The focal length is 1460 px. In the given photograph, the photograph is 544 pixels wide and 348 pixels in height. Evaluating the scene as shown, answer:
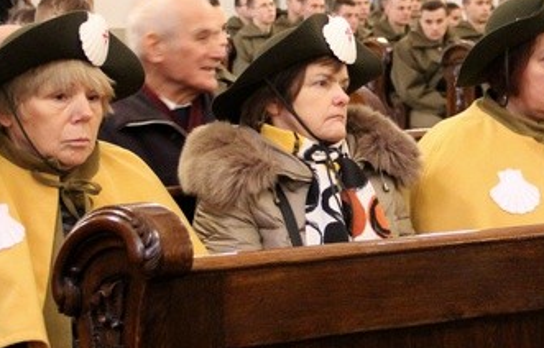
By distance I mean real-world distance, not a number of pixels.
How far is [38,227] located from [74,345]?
26 cm

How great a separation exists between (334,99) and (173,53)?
3.82 feet

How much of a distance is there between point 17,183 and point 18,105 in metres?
0.17

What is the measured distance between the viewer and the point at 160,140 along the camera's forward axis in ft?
14.6

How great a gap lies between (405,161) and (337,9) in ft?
31.6

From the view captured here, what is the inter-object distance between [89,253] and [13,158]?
32.8 inches

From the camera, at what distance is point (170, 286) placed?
2277mm

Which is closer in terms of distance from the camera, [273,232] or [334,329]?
[334,329]

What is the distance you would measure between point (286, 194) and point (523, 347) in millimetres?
892

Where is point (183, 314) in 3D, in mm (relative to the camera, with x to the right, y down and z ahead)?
(-139, 220, 2302)

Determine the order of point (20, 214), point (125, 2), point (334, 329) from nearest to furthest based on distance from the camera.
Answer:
1. point (334, 329)
2. point (20, 214)
3. point (125, 2)

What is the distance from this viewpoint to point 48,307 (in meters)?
2.98

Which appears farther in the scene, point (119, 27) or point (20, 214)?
point (119, 27)

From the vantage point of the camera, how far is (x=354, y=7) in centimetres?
1318

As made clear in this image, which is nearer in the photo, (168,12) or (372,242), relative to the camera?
(372,242)

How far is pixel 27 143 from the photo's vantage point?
3.14 m

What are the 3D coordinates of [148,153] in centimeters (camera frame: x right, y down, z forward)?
(-37, -6, 440)

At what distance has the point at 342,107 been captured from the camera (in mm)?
3637

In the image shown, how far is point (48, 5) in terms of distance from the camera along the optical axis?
19.4 feet

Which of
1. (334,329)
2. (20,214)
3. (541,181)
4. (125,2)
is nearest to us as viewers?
(334,329)

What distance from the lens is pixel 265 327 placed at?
240 cm

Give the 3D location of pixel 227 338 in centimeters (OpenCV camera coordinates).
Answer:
(-7, 26, 236)

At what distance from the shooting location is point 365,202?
3.60 m
